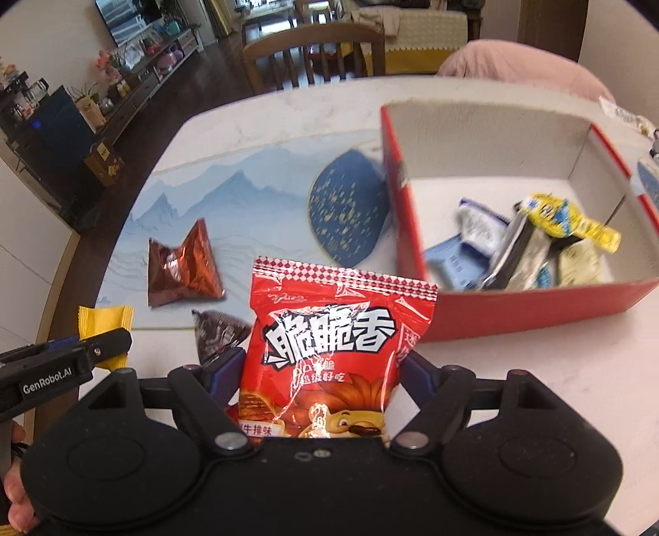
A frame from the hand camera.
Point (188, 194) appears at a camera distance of 40.9cm.
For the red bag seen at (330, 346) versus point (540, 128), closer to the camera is the red bag seen at (330, 346).
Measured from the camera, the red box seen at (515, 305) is 17.9cm away.
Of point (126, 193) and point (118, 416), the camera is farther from point (126, 193).
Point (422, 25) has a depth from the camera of 125.0cm.
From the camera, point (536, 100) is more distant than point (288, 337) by 27.8cm.
